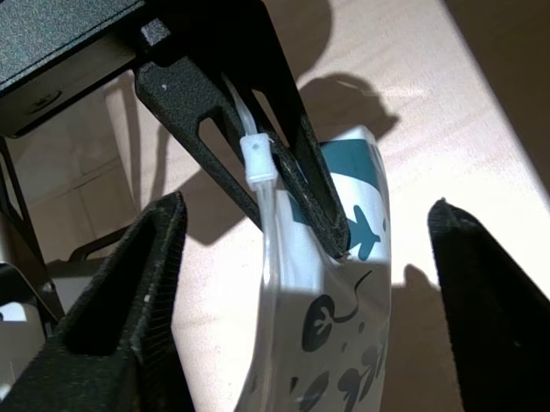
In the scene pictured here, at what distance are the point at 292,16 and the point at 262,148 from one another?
0.612 feet

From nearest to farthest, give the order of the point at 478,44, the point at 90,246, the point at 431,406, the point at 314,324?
the point at 314,324
the point at 431,406
the point at 478,44
the point at 90,246

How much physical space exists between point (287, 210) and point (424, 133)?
14.3 centimetres

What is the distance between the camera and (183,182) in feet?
0.930

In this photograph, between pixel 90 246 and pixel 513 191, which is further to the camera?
pixel 90 246

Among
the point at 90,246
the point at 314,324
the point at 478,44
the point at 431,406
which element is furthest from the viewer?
the point at 90,246

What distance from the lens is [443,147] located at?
0.260 m

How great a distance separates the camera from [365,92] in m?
0.278

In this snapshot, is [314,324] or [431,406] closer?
[314,324]

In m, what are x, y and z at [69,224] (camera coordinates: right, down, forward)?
(-0.496, 0.044, 1.201)

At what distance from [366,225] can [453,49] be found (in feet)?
0.501

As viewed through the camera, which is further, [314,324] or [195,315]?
[195,315]

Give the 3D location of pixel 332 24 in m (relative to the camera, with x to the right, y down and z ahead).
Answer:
(0.033, -0.105, 0.294)

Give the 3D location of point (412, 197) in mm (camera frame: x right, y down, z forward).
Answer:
(70, -4, 256)

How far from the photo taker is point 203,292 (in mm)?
266

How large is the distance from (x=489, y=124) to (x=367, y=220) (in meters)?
0.126

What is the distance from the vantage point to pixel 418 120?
26.7cm

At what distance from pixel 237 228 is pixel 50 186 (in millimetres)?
1118

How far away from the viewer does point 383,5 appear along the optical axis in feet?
0.953

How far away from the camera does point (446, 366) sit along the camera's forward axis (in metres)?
0.230

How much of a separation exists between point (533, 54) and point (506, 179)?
0.228 feet

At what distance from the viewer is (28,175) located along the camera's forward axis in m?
1.264

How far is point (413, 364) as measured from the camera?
23.3 centimetres
